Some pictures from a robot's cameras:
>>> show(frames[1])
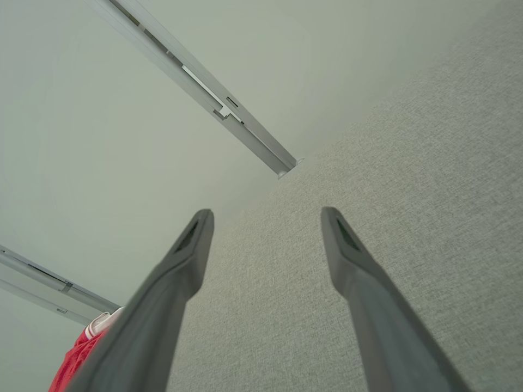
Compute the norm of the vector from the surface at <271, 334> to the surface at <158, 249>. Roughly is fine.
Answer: 849 millimeters
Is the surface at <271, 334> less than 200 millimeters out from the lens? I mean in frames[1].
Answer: No
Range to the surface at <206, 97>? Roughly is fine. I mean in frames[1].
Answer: 704 millimeters
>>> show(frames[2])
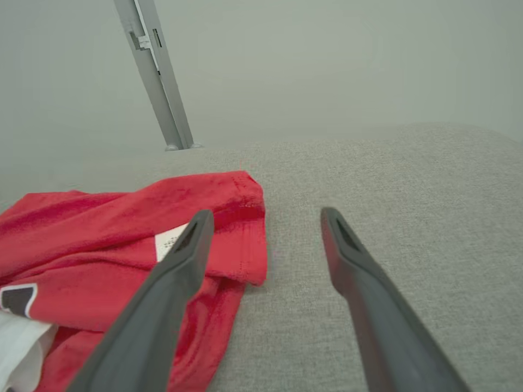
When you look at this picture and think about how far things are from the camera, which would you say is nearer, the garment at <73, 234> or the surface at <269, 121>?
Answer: The garment at <73, 234>
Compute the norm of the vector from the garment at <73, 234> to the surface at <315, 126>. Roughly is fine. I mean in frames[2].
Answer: 611 millimeters
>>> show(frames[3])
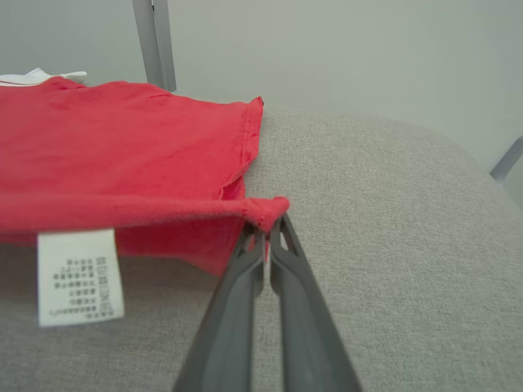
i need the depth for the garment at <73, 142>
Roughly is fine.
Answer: 241 millimeters
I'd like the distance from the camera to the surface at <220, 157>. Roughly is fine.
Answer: 244 millimeters
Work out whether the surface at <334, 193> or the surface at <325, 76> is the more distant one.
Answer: The surface at <325, 76>
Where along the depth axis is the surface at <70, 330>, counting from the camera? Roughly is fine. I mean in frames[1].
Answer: 1026 millimeters
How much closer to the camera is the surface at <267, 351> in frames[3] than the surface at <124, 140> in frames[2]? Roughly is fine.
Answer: 554 millimeters
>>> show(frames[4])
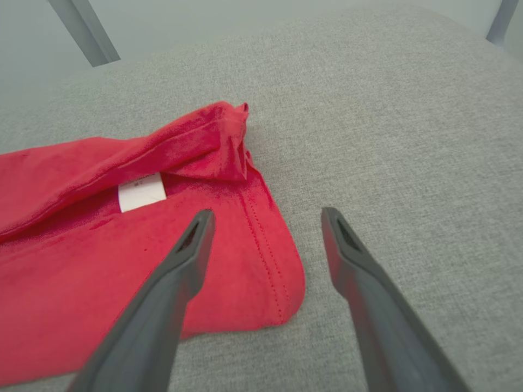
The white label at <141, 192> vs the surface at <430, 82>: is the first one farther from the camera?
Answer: No
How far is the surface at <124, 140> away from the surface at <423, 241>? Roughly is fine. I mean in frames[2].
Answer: 716 millimeters
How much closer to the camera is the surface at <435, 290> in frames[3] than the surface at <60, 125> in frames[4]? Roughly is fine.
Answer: 50 millimeters
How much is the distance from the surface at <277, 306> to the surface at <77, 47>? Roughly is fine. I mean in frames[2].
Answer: 693 millimeters
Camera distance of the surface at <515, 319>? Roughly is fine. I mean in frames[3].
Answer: 180 millimeters
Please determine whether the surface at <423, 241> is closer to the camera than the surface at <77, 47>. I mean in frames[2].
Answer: Yes
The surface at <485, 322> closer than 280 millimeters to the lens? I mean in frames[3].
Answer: Yes
